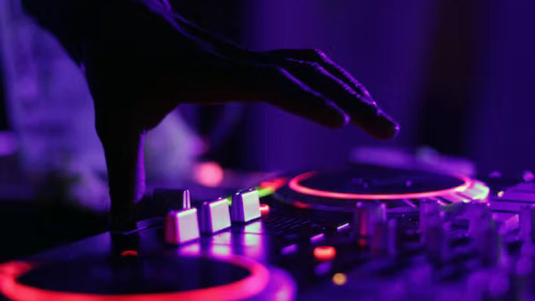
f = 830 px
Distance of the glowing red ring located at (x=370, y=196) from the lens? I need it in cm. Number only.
63.0
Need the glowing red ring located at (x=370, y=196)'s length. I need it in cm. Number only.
14.0
